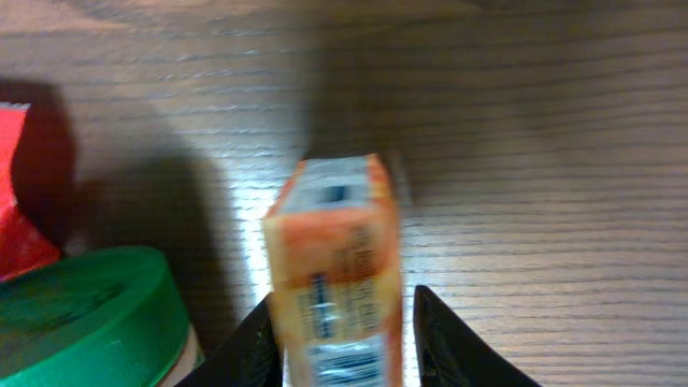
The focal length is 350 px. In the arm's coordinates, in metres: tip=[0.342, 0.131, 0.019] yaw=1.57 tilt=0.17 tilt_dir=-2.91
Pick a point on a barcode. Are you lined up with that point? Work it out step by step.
Barcode: pixel (347, 363)
Spot straight below the gripper: (340, 320)
Gap right in the image ≈ 0.002 m
Gap up in the image ≈ 0.001 m
Image right, in the arm's axes = (cos(yaw), sin(yaw)) = (cos(1.57), sin(1.57)) = (0.001, 1.000)
Image up, in the arm's axes = (-sin(yaw), cos(yaw)) = (-1.000, 0.001)
Move = gap right * image right + gap up * image up = 0.002 * (0.001, 1.000) + 0.001 * (-1.000, 0.001) = (-0.001, 0.002) m
New position = tip + move = (0.342, 0.131) + (-0.001, 0.002) = (0.341, 0.133) m
Distance to move = sqrt((-0.001)^2 + 0.002^2) = 0.002 m
Lined up (within 0.02 m)? 0.002 < 0.02, so yes
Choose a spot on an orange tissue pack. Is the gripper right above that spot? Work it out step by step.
Orange tissue pack: pixel (330, 221)
Spot straight below the gripper: (340, 320)
Gap right in the image ≈ -0.002 m
Gap up in the image ≈ 0.034 m
Image right, in the arm's axes = (cos(yaw), sin(yaw)) = (cos(1.57), sin(1.57)) = (0.001, 1.000)
Image up, in the arm's axes = (-sin(yaw), cos(yaw)) = (-1.000, 0.001)
Move = gap right * image right + gap up * image up = -0.002 * (0.001, 1.000) + 0.034 * (-1.000, 0.001) = (-0.034, -0.002) m
New position = tip + move = (0.342, 0.131) + (-0.034, -0.002) = (0.308, 0.129) m
Distance to move = sqrt((-0.034)^2 + (-0.002)^2) = 0.034 m
Lined up (within 0.02 m)? 0.034 >= 0.02, so no
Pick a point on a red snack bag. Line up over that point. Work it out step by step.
Red snack bag: pixel (27, 252)
Spot straight below the gripper: (340, 320)
Gap right in the image ≈ -0.103 m
Gap up in the image ≈ 0.010 m
Image right, in the arm's axes = (cos(yaw), sin(yaw)) = (cos(1.57), sin(1.57)) = (0.001, 1.000)
Image up, in the arm's axes = (-sin(yaw), cos(yaw)) = (-1.000, 0.001)
Move = gap right * image right + gap up * image up = -0.103 * (0.001, 1.000) + 0.010 * (-1.000, 0.001) = (-0.010, -0.103) m
New position = tip + move = (0.342, 0.131) + (-0.010, -0.103) = (0.332, 0.028) m
Distance to move = sqrt((-0.010)^2 + (-0.103)^2) = 0.103 m
Lined up already (within 0.02 m)? 0.103 >= 0.02, so no
